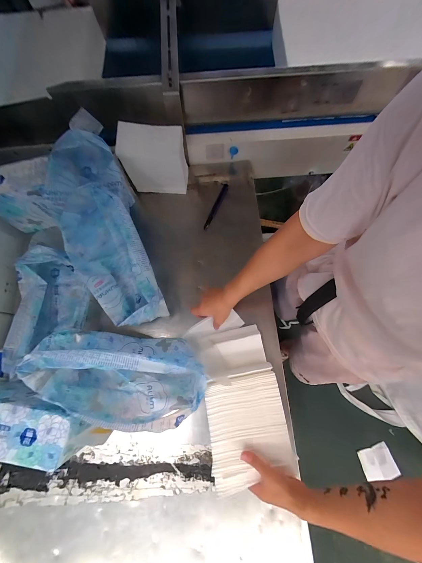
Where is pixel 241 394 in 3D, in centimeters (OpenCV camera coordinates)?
(6.3, 23.6, 47.1)

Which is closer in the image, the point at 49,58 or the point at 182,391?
the point at 182,391

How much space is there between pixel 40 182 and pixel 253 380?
66.2 centimetres

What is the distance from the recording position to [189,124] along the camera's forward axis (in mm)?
646

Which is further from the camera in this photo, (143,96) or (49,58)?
(49,58)

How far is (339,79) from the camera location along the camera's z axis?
1.965 ft

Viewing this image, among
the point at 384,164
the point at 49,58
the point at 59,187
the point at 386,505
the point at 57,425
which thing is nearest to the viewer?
the point at 384,164

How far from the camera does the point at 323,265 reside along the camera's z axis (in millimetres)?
471

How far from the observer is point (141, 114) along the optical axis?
580 mm

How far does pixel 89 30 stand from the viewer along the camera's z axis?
640mm

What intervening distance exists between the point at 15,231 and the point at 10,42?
0.54 metres

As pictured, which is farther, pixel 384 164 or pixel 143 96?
pixel 143 96

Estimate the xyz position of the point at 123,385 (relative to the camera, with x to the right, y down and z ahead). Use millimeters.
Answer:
(-189, 223, 486)

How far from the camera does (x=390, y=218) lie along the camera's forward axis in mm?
225

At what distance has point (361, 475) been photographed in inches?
43.67

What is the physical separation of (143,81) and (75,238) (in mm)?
395

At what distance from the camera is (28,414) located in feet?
1.35

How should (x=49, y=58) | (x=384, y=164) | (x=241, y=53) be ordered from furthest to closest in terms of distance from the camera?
(x=241, y=53)
(x=49, y=58)
(x=384, y=164)

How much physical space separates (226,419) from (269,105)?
0.81 metres

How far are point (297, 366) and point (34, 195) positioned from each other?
91.0 cm

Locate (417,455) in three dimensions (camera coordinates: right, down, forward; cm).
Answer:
(101.6, 85.3, 111.0)

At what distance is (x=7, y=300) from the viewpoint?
25.14 inches

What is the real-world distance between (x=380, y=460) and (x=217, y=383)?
4.138 feet
